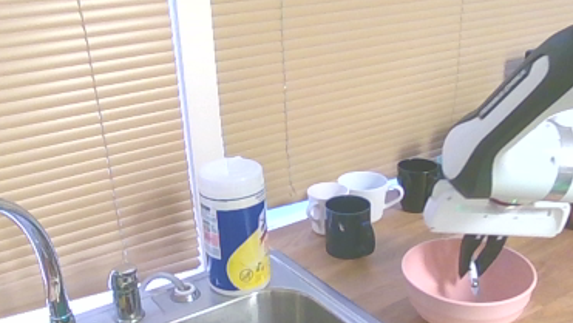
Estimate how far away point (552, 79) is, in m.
0.552
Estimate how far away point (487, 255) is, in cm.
91.7
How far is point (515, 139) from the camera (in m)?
0.627
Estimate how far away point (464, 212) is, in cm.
85.8
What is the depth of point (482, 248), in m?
0.907
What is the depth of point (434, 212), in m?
0.857
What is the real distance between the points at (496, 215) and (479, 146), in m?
0.238
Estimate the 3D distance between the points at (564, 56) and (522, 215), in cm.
36.8
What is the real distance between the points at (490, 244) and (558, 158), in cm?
25.4
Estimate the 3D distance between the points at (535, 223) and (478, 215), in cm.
8.6
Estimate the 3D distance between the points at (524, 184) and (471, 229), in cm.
19.9
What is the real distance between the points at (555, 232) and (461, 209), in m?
0.149
